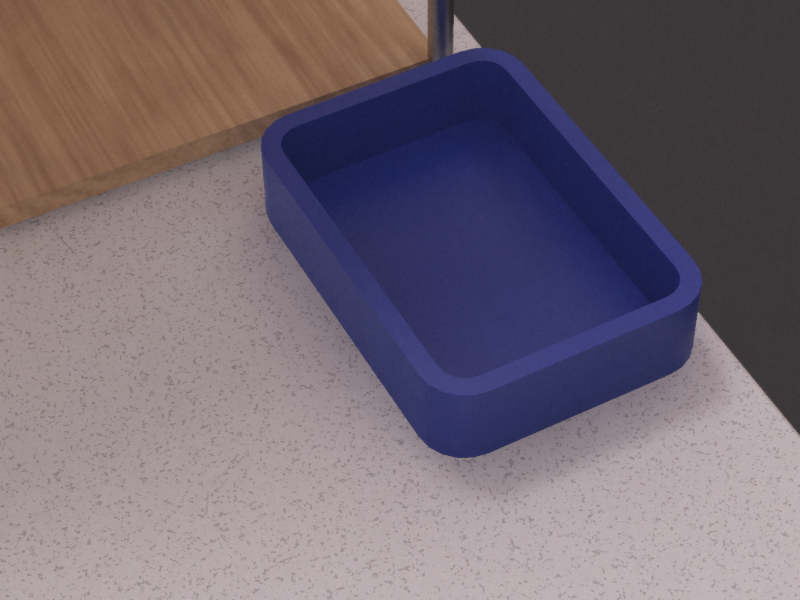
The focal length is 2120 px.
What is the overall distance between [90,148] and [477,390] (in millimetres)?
189

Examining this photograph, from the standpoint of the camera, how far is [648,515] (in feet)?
2.183

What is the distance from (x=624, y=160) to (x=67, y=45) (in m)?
0.961

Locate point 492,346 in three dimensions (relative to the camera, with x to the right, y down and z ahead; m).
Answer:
(0.031, 0.016, 0.709)

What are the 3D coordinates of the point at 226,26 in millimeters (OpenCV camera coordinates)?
(-66, -104, 806)

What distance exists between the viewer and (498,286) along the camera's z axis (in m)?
0.728

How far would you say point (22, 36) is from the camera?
2.636 feet

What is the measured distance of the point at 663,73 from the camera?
178.0cm

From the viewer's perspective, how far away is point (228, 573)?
0.652m

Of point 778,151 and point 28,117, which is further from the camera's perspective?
point 778,151

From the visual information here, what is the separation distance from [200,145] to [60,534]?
169 millimetres

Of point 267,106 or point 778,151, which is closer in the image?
point 267,106

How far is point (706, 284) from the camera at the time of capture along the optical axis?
1618 mm

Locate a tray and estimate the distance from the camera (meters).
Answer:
[479,250], 0.739 meters

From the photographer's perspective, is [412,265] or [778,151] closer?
[412,265]

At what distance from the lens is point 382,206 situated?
29.69 inches

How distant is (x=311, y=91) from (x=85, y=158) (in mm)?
87

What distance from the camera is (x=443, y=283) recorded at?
0.729m
